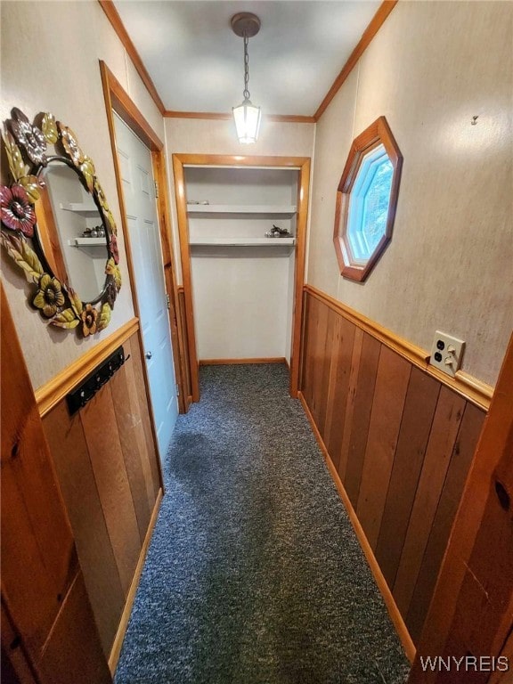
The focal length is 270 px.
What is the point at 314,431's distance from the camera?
2.25 meters

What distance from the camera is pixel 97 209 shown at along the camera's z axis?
1.01 m

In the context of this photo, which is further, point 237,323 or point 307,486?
point 237,323

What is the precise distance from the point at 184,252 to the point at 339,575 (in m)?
2.33

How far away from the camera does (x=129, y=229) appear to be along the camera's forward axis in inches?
59.7

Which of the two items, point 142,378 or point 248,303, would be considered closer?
point 142,378

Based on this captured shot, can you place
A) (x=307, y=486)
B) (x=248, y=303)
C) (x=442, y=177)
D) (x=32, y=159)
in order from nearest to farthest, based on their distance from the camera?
(x=32, y=159)
(x=442, y=177)
(x=307, y=486)
(x=248, y=303)

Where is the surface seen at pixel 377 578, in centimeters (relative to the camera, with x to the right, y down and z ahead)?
(56, 109, 127)

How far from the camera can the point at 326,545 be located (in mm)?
1433

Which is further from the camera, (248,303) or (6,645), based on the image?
(248,303)

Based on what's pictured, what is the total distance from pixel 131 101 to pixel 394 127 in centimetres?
126

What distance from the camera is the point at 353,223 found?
1.64 metres

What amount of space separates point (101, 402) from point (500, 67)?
1.48m

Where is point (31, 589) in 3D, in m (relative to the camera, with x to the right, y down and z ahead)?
(-0.38, 0.41, 0.46)

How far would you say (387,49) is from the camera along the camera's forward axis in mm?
1141

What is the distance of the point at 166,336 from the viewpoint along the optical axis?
219 centimetres

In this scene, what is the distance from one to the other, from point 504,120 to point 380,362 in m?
0.83

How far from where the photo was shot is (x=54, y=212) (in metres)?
0.77

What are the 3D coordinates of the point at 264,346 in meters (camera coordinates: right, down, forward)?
(0.10, 0.05, 3.53)

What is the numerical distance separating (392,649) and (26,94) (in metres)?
2.13

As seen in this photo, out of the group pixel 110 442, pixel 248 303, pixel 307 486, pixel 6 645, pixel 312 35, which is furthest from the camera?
pixel 248 303

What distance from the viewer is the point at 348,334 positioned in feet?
5.11

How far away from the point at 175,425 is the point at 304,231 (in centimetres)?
199
